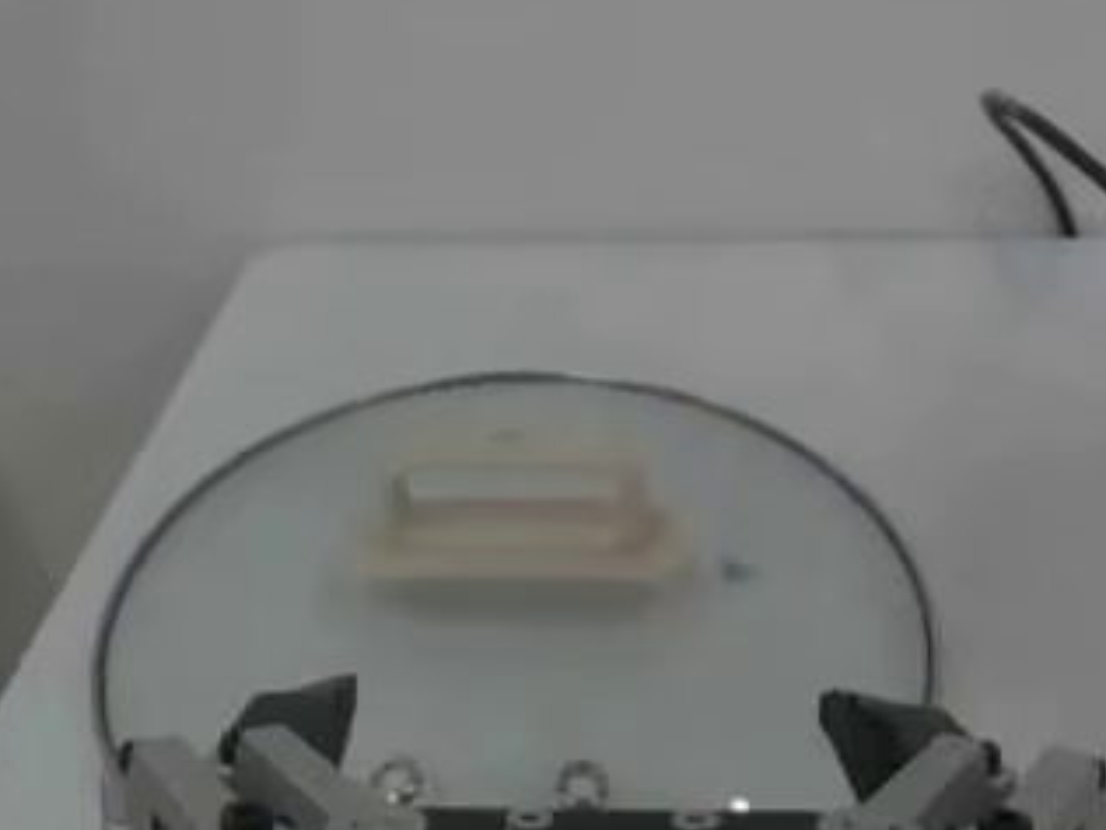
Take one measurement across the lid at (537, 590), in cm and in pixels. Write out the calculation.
Actual span ≈ 27.9 cm
Edge pixels: (123, 581), (924, 599)
Apparent span = √((924 − 123)² + (599 − 581)²) = 801 px
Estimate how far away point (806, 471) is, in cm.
45.0
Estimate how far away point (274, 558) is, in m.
0.413
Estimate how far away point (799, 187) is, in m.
0.613
